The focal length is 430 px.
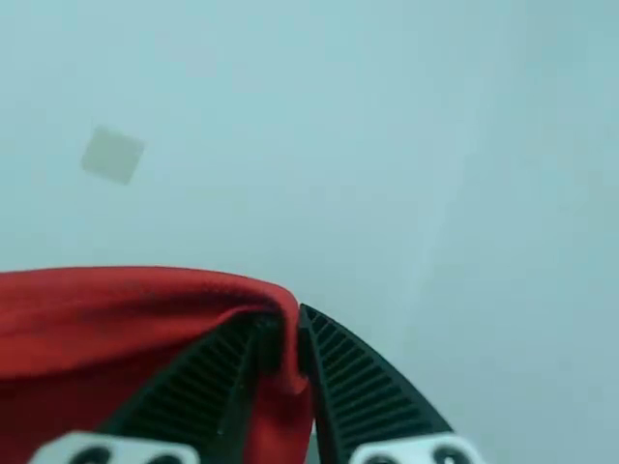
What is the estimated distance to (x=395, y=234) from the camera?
676mm

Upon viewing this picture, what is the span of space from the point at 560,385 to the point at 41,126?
749 mm

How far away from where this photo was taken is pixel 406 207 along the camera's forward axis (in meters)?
0.68

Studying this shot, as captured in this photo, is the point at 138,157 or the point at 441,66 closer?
the point at 138,157

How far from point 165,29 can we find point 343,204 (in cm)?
33.7

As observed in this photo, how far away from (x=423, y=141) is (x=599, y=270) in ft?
1.02

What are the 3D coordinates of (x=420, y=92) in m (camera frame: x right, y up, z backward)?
(0.161, 0.221, -0.690)

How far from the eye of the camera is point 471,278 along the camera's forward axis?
2.235ft

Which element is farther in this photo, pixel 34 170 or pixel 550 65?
pixel 550 65

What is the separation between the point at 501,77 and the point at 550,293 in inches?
14.30

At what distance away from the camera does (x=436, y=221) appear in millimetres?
705

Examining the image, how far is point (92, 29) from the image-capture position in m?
0.55

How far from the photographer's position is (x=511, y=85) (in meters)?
0.73

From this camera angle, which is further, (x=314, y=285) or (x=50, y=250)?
(x=314, y=285)

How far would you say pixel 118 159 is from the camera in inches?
21.64

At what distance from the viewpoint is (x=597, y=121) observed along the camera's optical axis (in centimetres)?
65.6

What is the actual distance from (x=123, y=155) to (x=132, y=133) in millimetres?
30

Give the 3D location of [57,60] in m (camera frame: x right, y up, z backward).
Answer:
(-0.319, 0.211, -0.534)

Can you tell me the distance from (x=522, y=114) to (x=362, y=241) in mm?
339

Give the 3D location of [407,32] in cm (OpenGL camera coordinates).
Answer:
(13.9, 31.2, -68.3)

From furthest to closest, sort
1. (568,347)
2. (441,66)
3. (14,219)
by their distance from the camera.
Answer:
(441,66)
(568,347)
(14,219)

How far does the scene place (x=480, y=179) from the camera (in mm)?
718

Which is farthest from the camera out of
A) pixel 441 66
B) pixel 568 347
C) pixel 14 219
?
pixel 441 66
